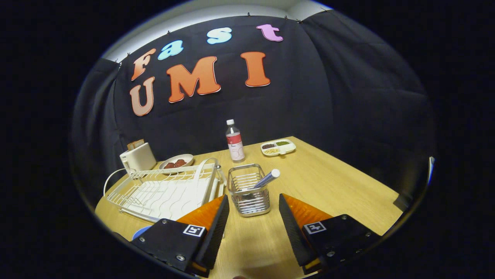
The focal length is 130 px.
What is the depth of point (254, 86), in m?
0.679
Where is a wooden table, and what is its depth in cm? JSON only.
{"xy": [328, 185], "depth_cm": 28.2}
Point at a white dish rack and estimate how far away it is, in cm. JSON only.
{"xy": [166, 190], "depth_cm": 34.5}
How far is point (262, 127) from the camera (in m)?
0.762
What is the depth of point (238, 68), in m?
0.629
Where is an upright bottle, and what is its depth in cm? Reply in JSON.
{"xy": [234, 141], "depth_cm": 48.2}
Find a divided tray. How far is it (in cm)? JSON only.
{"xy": [278, 147], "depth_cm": 54.6}
